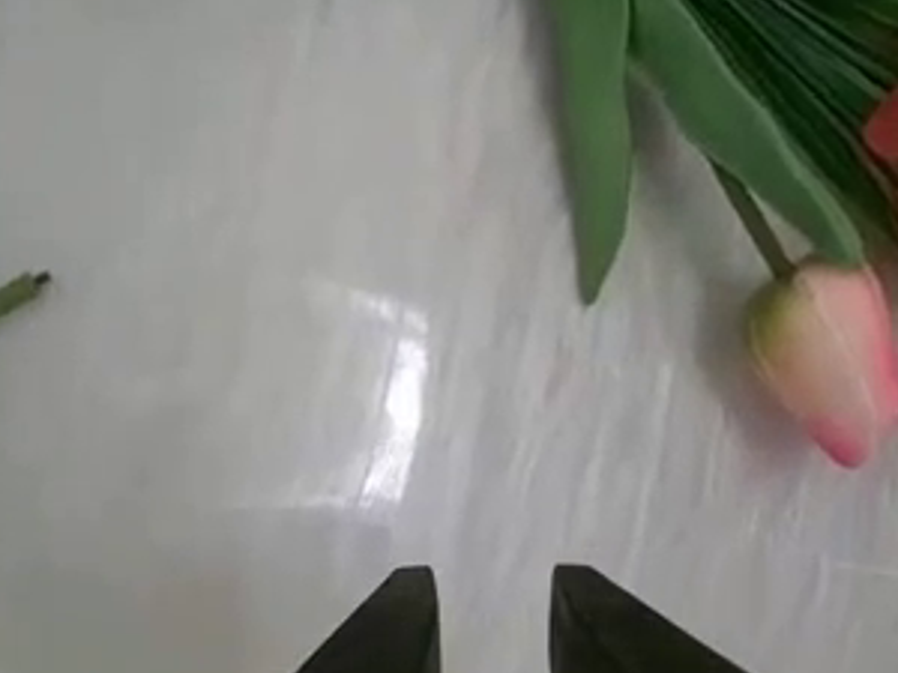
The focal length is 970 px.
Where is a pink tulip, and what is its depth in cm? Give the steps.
Location: (830, 354)
Edge pixels: (807, 264), (847, 466)
Span in pixels = √((847 - 807)² + (466 - 264)²) = 206 px
True span ≈ 4.6 cm
Depth = focal length · true span / span in pixels = 970 · 4.6 / 206 = 21.7 cm
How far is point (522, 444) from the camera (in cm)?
21.7
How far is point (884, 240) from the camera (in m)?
0.24
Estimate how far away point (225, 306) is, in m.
0.20
